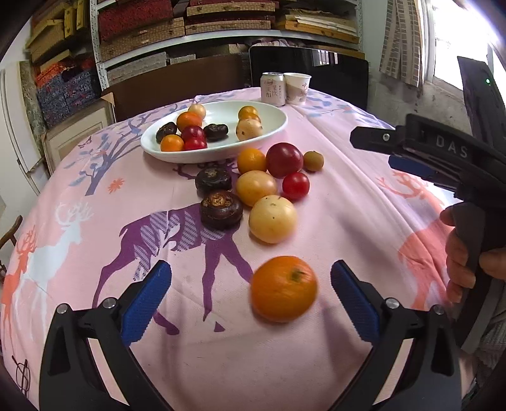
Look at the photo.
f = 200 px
Is the dark red plum more than 0.09m in width? (yes/no)
=> no
What's the distance to the drink can from the camera position? (in m)
=> 0.416
How far is it from the drink can near (273, 88) over to the large orange near (284, 288)? (in m)
=> 0.464
